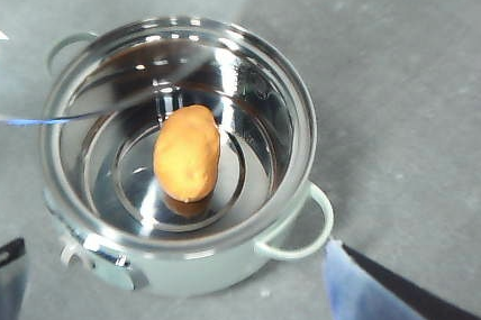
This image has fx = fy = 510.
> The pot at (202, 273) closer than 600 millimetres to the fingertips? True or false?
true
> Is the orange-brown potato at a distance of less than 200 millimetres from the tips of the gripper fingers? True or false?
false
